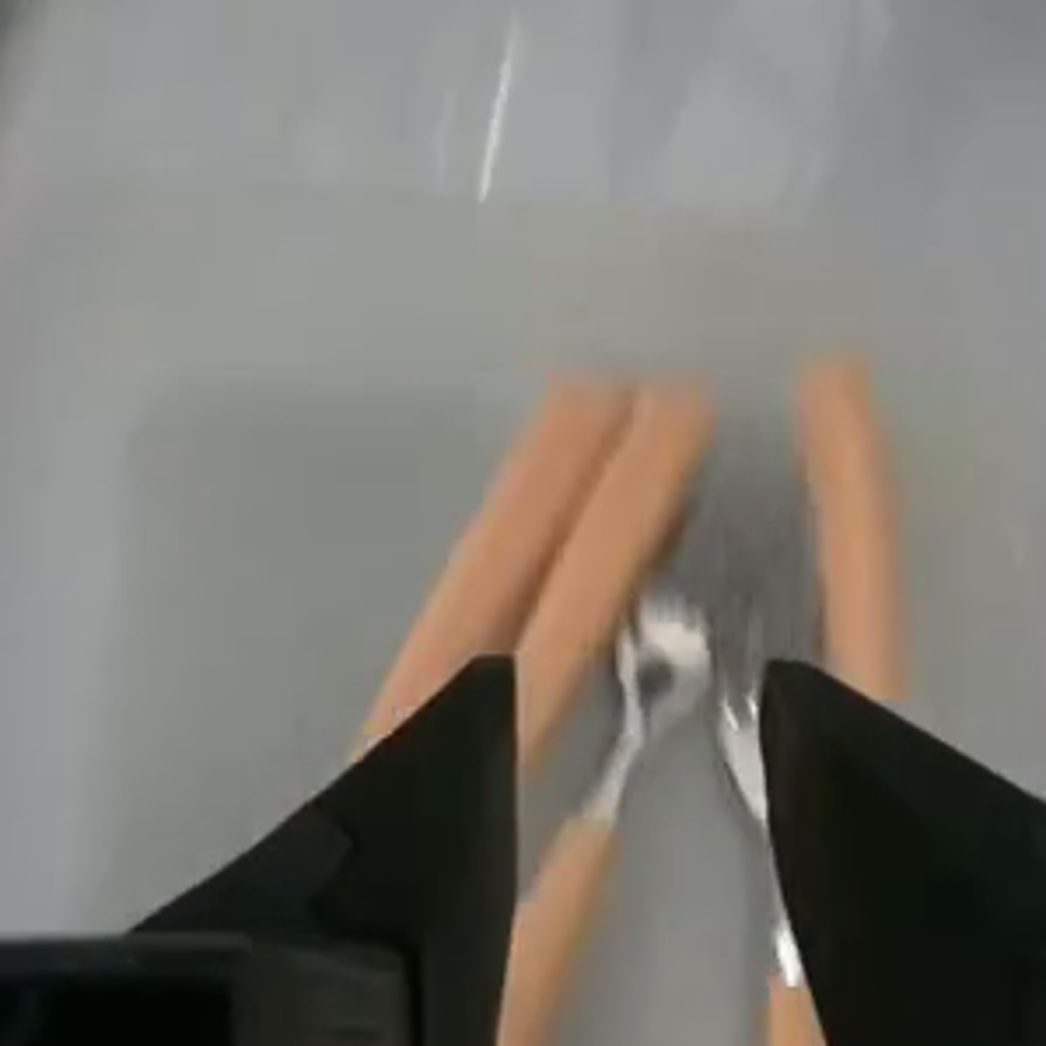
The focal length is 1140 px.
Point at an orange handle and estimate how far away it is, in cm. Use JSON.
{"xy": [481, 596], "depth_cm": 23.6}
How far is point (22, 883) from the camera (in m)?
0.22
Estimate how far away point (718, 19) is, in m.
0.31
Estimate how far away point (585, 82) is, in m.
0.30
